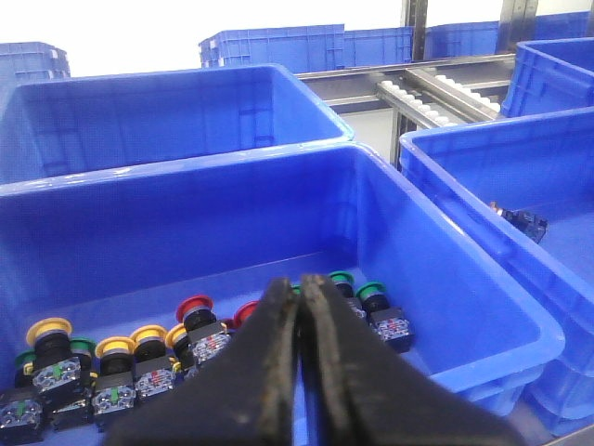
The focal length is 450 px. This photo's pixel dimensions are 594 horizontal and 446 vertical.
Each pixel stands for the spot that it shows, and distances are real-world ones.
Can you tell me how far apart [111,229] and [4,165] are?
17.4 cm

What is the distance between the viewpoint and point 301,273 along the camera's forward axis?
580 millimetres

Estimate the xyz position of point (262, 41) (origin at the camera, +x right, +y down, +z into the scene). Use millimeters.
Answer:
(-117, -528, 1500)

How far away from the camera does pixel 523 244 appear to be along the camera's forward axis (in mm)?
392

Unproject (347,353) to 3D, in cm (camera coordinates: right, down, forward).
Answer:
(0.9, 2.7, 8.1)

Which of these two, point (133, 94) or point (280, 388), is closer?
point (280, 388)

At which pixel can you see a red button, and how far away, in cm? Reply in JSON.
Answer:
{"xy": [196, 307], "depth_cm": 45.7}

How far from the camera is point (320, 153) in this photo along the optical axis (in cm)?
52.8

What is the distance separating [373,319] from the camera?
1.592ft

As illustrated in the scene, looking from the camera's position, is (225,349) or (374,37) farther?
(374,37)

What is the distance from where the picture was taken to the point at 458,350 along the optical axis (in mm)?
415

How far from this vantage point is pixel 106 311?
0.52m

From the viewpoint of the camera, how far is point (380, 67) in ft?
4.25

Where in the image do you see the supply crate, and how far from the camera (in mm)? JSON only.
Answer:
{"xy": [464, 307], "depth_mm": 395}

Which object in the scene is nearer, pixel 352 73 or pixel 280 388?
pixel 280 388

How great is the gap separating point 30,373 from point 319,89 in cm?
98.2

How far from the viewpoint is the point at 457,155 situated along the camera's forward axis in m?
0.60

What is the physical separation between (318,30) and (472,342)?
1.35 m

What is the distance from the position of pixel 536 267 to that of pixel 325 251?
284mm
